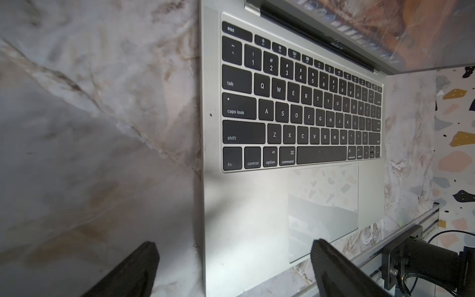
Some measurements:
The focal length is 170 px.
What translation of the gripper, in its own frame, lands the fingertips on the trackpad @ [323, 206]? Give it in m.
0.101 meters right, 0.046 meters down, 0.082 meters forward
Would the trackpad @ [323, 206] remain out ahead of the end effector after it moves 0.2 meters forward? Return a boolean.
false
